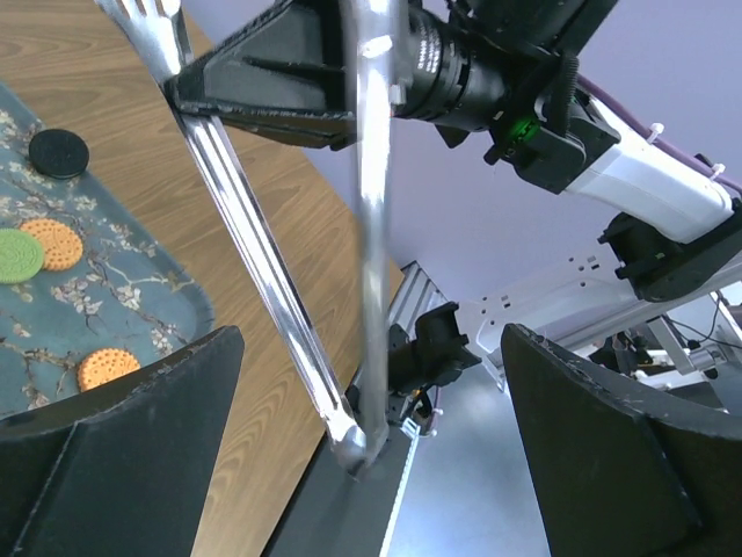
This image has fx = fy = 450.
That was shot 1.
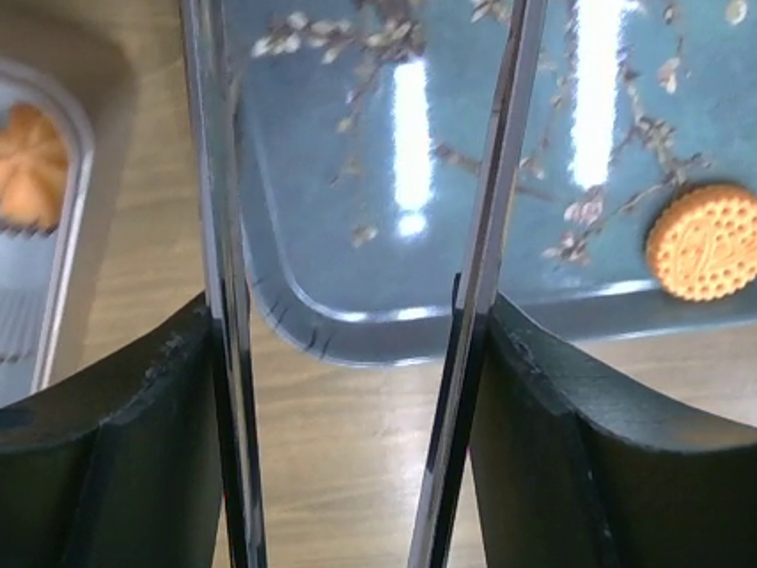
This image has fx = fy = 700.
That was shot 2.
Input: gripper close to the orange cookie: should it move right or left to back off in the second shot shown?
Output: left
